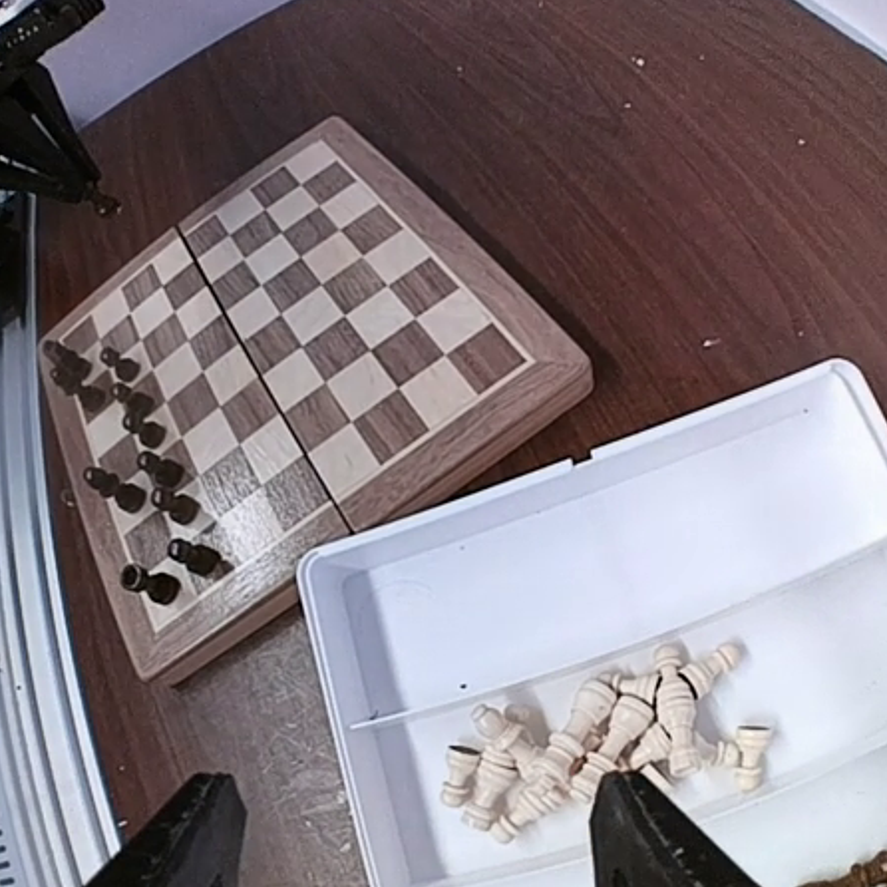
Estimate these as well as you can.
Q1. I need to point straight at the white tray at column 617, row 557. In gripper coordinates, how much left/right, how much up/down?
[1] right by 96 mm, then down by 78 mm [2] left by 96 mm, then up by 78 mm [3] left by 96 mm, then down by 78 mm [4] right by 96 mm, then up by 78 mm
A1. 1

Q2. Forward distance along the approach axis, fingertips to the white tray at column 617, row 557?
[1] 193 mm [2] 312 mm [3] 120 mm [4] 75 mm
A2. 1

